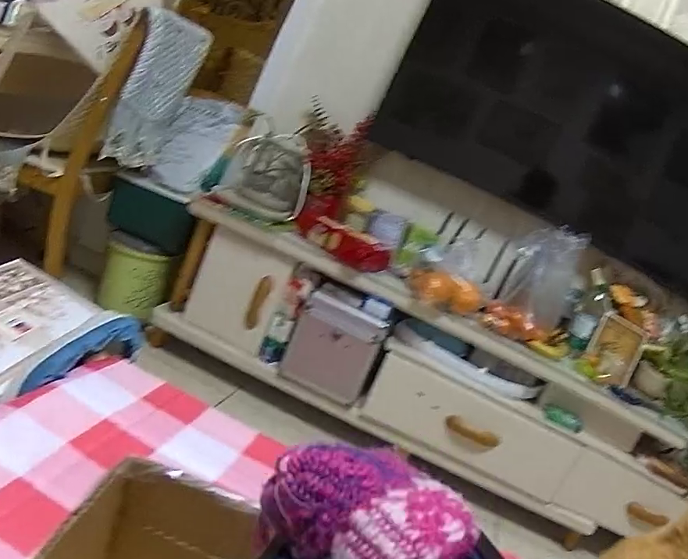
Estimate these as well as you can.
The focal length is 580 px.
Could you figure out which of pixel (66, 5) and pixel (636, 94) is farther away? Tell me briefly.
It would be pixel (636, 94).
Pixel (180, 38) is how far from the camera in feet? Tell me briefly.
About 4.4 ft from the camera.
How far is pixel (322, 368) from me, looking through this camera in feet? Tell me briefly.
Roughly 4.3 ft from the viewpoint.
